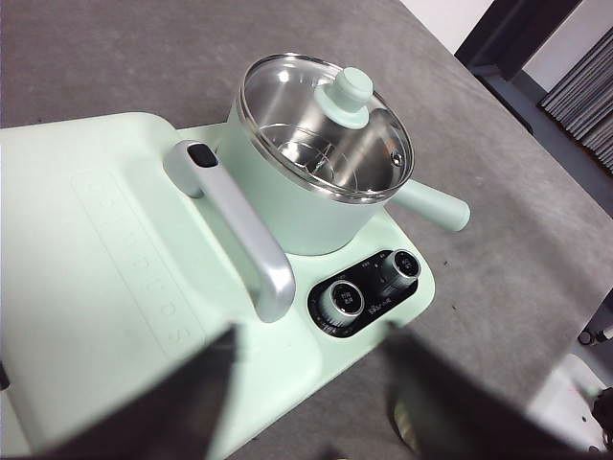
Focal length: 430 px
> Can you tell me whether pixel (69, 291) or pixel (377, 283) is closer to the camera?
Pixel (69, 291).
> Can you tell me which is farther away, pixel (164, 281) or pixel (268, 64)?
Pixel (268, 64).
> what's the real distance pixel (268, 64) to pixel (425, 360)
33.0 cm.
> Depth-wise, which is further back, pixel (425, 360) or pixel (131, 332)?
Pixel (131, 332).
> Any idea how far pixel (69, 291) is from pixel (131, 332)?
4.3 cm.
> Need depth of pixel (200, 195) from the camera.
31.9 cm.
> How far from pixel (200, 195) is pixel (377, 283)?
17.8 cm.
